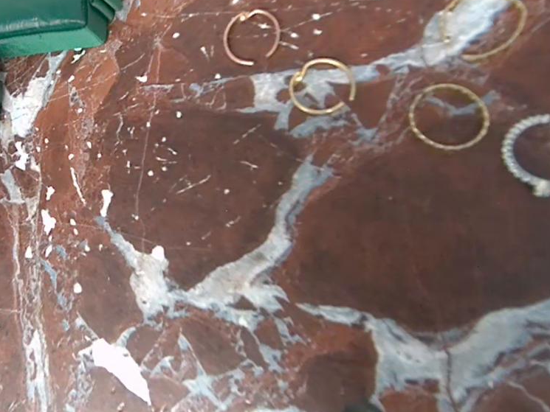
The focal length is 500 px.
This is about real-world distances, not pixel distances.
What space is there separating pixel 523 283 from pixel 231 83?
10.1cm

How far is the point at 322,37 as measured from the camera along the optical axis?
0.622ft

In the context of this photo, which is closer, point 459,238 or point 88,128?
point 459,238

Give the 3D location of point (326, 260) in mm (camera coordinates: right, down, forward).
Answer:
(14, 16, 183)

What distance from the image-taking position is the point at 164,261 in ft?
0.620

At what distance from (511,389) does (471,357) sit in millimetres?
11

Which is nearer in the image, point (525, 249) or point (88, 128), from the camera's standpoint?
point (525, 249)

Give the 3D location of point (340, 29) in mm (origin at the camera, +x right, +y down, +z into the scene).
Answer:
(21, -58, 189)

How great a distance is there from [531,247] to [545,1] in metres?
0.068

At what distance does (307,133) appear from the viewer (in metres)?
0.187

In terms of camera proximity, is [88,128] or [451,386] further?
[88,128]

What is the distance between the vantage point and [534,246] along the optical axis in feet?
0.580

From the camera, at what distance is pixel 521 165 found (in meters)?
0.179

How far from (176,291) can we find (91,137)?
0.223 ft

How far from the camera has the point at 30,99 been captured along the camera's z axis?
205 mm

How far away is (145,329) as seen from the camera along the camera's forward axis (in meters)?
0.188

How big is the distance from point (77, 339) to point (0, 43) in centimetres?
12.2

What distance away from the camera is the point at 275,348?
18.2 centimetres

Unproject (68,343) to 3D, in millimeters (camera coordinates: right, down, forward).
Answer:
(-80, 52, 191)

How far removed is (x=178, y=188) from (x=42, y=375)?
0.090 m

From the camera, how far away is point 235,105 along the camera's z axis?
19.1 cm
